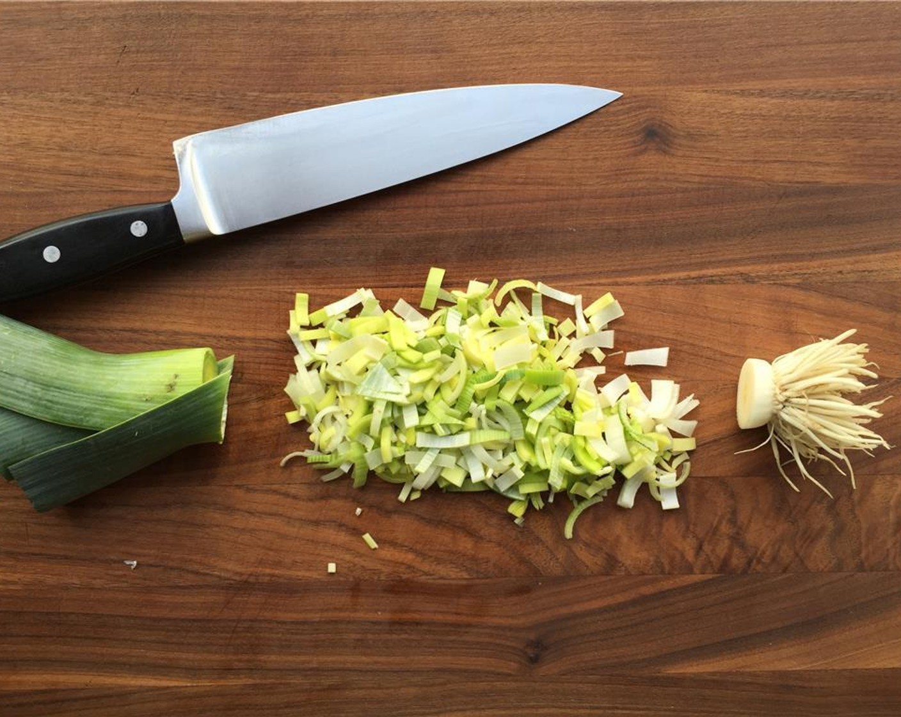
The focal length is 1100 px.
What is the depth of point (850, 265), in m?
0.51
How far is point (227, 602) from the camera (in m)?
0.50
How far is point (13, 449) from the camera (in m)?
0.47
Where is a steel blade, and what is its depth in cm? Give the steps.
Position in the image: (356, 149)
Endpoints: (176, 196), (619, 95)
Size in the image = sqrt((619 - 176)^2 + (196 - 95)^2) = 454 px
Actual size: about 20.0 cm
Distance = focal length * actual size / size in the image = 1100 * 20.0 / 454 = 48.5 cm
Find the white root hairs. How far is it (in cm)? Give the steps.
Position in the image: (823, 407)
Endpoints: (814, 483), (834, 338)
Size in the image = sqrt((834 - 814)^2 + (483 - 338)^2) = 146 px
Actual size: about 6.4 cm
Distance = focal length * actual size / size in the image = 1100 * 6.4 / 146 = 48.2 cm
